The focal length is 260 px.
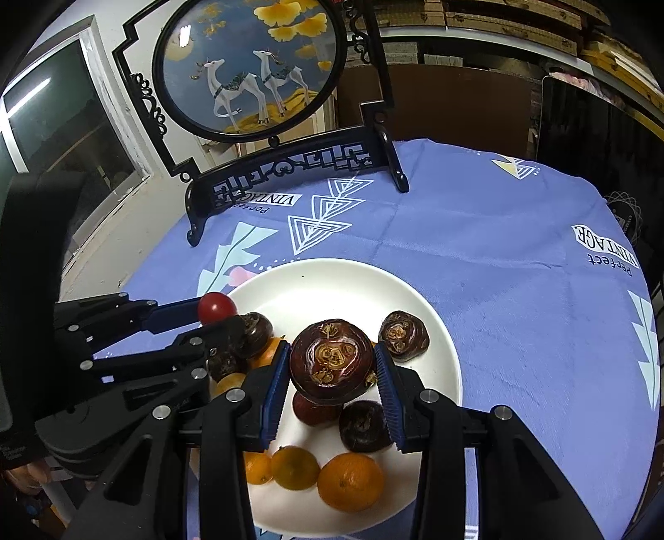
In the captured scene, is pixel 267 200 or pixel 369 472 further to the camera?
pixel 267 200

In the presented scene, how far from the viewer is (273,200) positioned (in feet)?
1.426

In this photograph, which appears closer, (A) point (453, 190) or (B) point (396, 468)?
(B) point (396, 468)

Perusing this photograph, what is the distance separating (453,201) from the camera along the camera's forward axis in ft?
1.095

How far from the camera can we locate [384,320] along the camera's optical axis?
0.712 feet

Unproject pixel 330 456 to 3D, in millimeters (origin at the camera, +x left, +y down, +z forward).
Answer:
(2, 138, 171)

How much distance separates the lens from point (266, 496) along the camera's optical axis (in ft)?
0.495

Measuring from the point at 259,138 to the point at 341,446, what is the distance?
1.387 feet

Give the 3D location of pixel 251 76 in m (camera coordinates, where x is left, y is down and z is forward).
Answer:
(0.121, -0.306, 0.273)

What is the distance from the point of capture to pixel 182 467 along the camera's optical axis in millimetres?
53

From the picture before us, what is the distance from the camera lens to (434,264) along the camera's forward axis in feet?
0.897

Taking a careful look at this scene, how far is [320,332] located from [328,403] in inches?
1.28

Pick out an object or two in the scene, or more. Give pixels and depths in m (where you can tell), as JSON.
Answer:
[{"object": "round deer painting", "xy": [253, 62]}, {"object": "red tomato", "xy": [216, 308], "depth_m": 0.156}, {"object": "tablecloth", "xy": [519, 270], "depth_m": 0.235}, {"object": "white plate", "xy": [345, 283], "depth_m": 0.256}, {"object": "large dark water chestnut", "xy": [332, 366]}]

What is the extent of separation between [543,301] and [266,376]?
27.5cm

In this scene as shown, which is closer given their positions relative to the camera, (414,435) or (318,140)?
(414,435)

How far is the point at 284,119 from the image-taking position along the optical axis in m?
0.336

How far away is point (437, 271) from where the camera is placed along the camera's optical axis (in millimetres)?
267

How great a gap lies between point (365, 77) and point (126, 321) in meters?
1.116
